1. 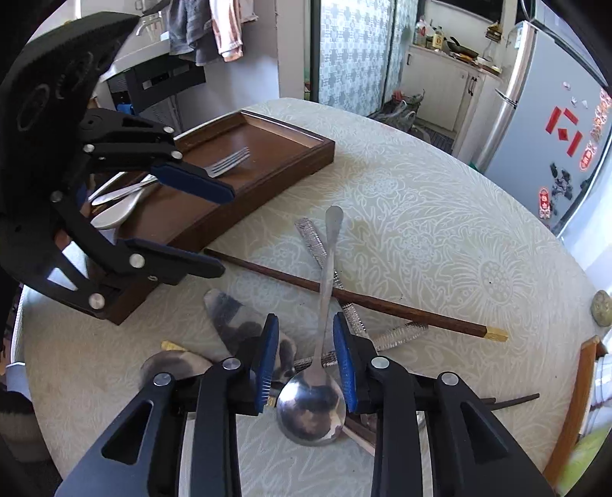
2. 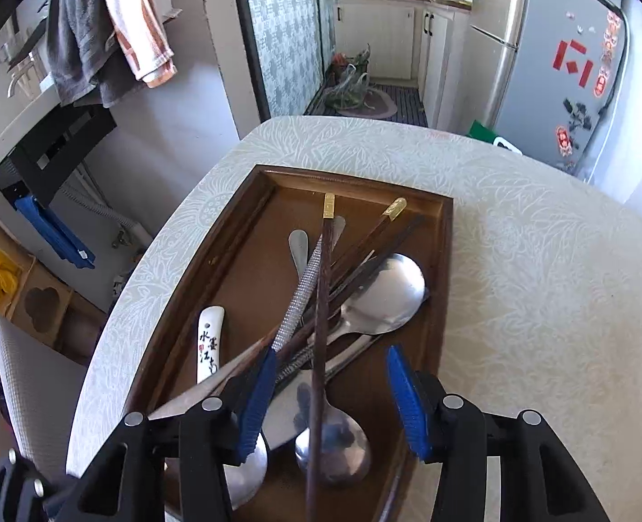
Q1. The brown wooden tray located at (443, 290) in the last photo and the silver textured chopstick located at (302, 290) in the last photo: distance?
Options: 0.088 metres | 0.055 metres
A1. 0.088 metres

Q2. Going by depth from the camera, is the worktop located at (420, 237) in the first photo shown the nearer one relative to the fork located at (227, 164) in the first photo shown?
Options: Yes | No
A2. Yes

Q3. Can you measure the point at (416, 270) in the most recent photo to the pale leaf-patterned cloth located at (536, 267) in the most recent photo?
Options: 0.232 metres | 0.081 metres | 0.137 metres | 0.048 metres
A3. 0.137 metres

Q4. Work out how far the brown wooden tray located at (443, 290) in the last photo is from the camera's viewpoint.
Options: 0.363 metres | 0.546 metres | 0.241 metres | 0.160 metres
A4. 0.160 metres

